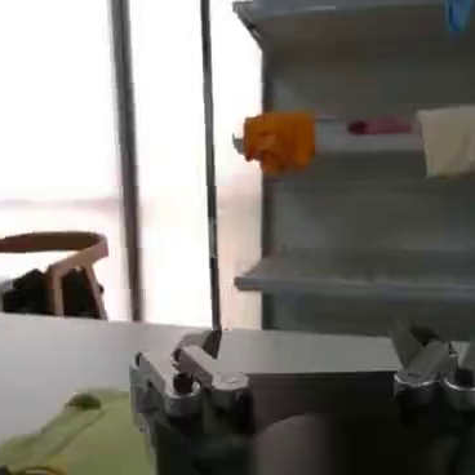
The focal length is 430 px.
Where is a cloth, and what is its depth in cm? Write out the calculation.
Position in the image: (465, 131)
Endpoints: (463, 106), (470, 171)
Apparent size = sqrt((470 - 463)**2 + (171 - 106)**2) = 65 px
True size ~ 14.8 cm
Distance from the camera = focal length * true size / apparent size = 430 * 14.8 / 65 = 97.9 cm
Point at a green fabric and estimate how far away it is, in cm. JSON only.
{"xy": [92, 422], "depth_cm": 34.1}
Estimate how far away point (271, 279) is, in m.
1.118
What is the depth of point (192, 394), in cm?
13.6
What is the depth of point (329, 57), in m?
1.383
